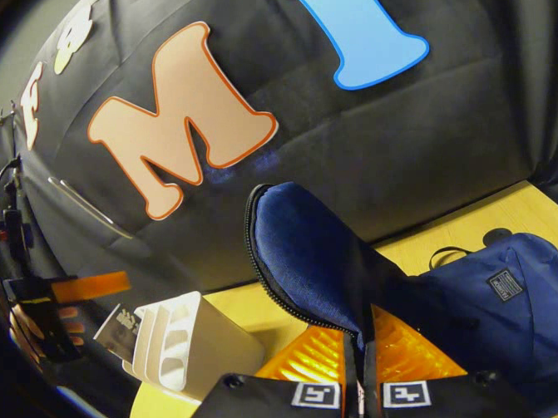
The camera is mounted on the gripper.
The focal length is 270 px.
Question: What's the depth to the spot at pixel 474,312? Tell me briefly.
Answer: Roughly 0.208 metres from the viewpoint.

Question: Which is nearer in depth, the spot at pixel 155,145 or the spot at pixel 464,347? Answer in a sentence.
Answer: It looks like the spot at pixel 464,347 is nearer.

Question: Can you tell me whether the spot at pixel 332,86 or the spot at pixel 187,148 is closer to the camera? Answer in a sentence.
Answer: The spot at pixel 332,86 is nearer the lens.

